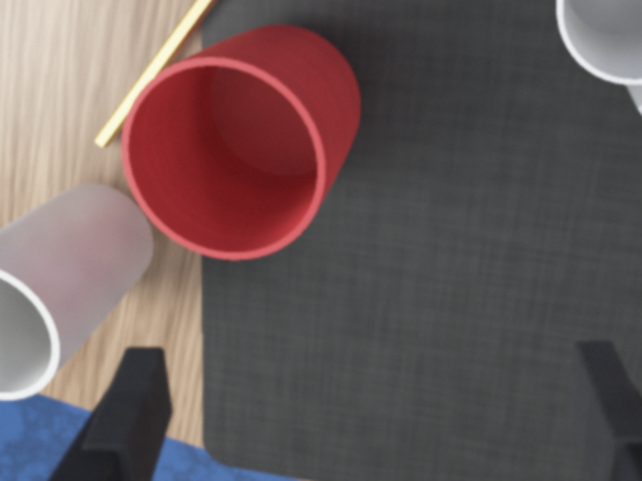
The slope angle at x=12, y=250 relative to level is 90 deg.
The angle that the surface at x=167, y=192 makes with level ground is 90 deg.
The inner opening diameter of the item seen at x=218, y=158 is 6 centimetres.
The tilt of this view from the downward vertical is 27 deg.
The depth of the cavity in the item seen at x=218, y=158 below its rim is 7 centimetres.
